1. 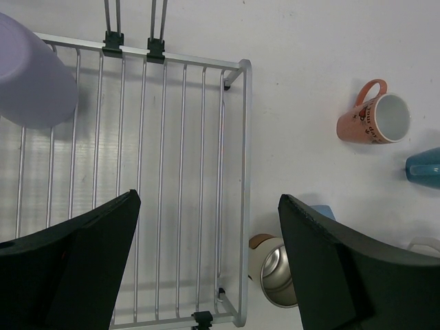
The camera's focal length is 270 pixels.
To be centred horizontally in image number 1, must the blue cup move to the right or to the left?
left
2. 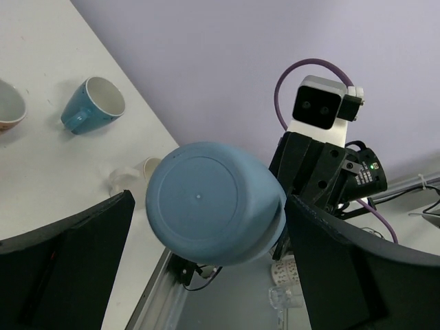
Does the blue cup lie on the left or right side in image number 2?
left
